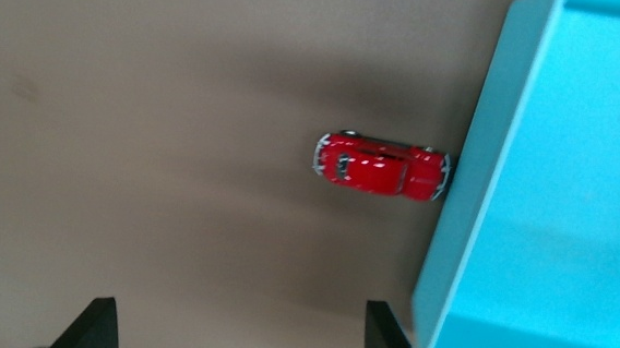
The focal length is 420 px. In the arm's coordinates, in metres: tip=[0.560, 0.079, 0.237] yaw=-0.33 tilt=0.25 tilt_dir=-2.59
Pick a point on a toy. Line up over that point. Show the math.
Toy: pixel (366, 164)
Where the gripper would land: (300, 145)
Gap right in the picture: about 0.059 m
Gap up in the picture: about -0.007 m
Picture right, in the arm's axes = (cos(yaw), sin(yaw)) = (cos(-0.33), sin(-0.33)) = (0.946, -0.324)
Picture up, in the arm's axes = (-sin(yaw), cos(yaw)) = (0.324, 0.946)
Move = gap right * picture right + gap up * picture up = 0.059 * (0.946, -0.324) + (-0.007) * (0.324, 0.946) = (0.054, -0.026) m
Goal = tip + move = (0.560, 0.079) + (0.054, -0.026) = (0.614, 0.053) m
Distance to move = sqrt(0.054^2 + (-0.026)^2) = 0.060 m
Lined up already (within 0.02 m)? 0.060 >= 0.02, so no
